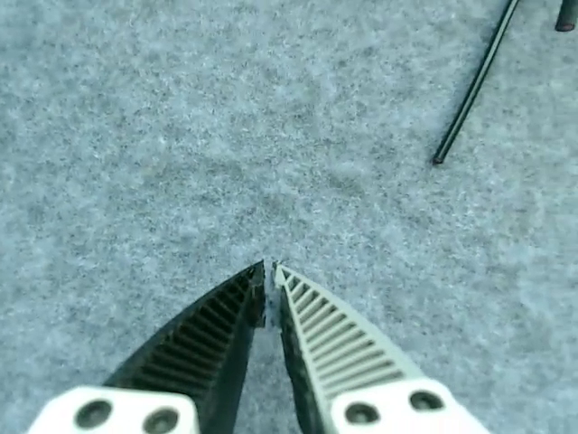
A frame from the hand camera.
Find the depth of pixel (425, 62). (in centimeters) 15.4 cm from the camera.
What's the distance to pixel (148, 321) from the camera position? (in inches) About 5.5 in.
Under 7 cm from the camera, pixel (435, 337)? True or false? False.
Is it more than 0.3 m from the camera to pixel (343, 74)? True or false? False.
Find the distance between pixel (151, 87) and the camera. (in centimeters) Roughly 15.4 cm.
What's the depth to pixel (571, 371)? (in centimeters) 13.6 cm from the camera.
